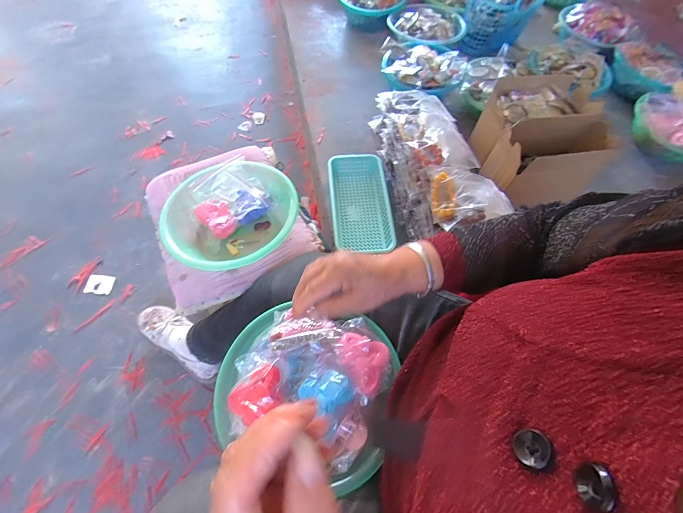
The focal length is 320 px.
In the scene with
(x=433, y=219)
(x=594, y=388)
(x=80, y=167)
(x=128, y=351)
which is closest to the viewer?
(x=594, y=388)

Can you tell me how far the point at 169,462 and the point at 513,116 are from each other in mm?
1049

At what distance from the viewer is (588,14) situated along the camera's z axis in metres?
1.026

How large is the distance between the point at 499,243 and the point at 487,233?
17 mm

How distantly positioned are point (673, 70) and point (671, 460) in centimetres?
128.1

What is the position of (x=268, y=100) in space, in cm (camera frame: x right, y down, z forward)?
(-28.1, -59.8, 121.6)

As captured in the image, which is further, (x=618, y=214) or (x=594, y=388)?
(x=618, y=214)

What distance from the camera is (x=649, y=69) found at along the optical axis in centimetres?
92.6

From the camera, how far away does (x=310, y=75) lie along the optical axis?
97.8 centimetres

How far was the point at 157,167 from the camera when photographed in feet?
3.429

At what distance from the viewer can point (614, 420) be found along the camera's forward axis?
17.4cm

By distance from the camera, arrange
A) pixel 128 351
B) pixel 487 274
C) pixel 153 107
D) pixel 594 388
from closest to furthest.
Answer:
pixel 594 388 → pixel 487 274 → pixel 128 351 → pixel 153 107

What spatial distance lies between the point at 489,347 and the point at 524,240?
15.8cm

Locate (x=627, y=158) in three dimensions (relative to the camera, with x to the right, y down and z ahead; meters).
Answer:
(0.754, -0.257, 0.835)

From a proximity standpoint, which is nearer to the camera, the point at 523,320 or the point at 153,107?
the point at 523,320

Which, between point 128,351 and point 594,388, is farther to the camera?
point 128,351

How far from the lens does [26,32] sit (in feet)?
4.772

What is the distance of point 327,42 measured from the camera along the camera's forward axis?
43.01 inches

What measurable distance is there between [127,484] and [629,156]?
1.426 metres

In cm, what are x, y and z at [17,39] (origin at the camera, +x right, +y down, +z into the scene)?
(-146.7, -98.0, 143.6)

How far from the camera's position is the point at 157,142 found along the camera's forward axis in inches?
42.96

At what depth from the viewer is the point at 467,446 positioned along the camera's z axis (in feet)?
0.751

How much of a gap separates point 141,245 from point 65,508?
0.603 metres
